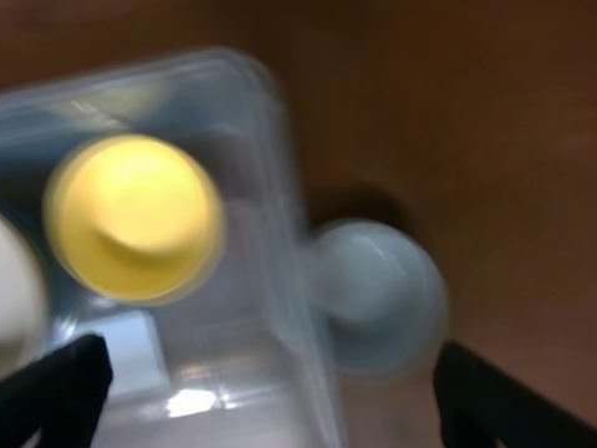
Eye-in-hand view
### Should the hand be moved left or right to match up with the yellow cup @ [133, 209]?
left

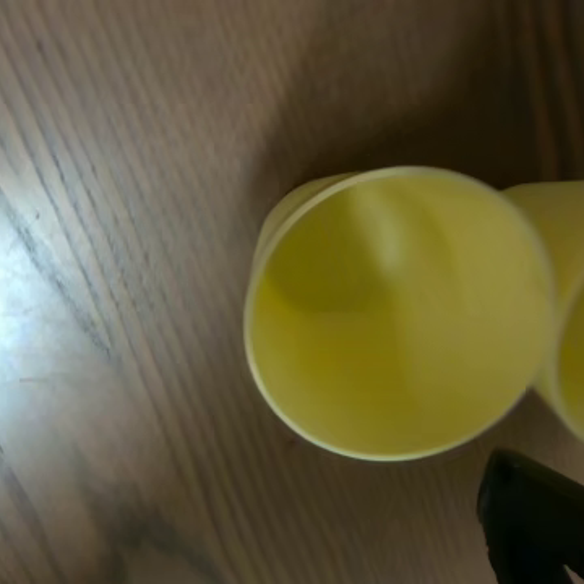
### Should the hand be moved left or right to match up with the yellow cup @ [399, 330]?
right

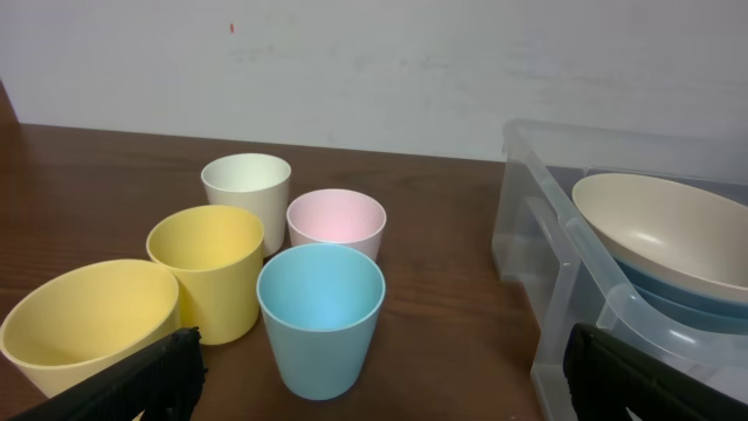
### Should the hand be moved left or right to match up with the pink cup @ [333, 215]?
left

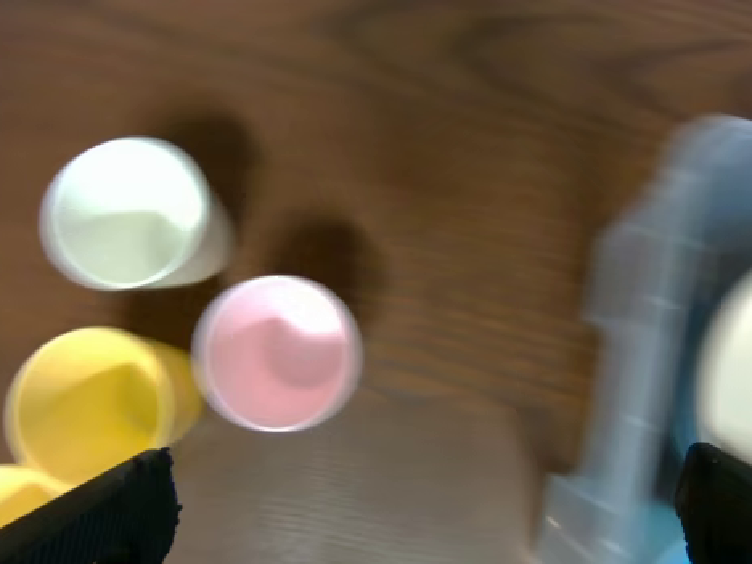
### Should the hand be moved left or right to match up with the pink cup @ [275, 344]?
left

